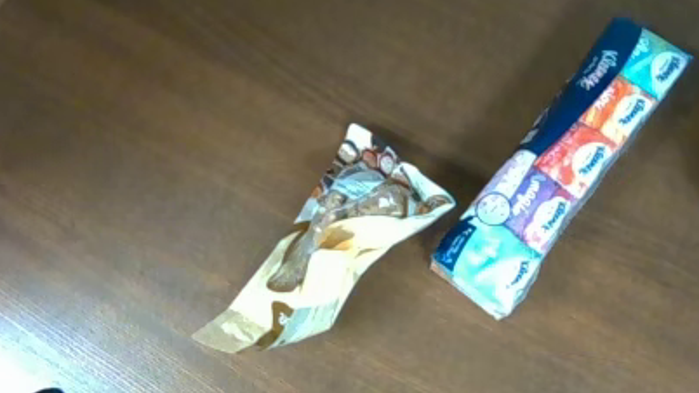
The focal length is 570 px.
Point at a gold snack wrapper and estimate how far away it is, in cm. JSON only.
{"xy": [376, 202], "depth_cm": 43.7}
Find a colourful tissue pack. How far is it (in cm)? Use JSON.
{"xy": [491, 251], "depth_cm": 41.9}
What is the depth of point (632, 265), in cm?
47.9
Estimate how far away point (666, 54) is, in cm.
46.0
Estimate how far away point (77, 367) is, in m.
0.46
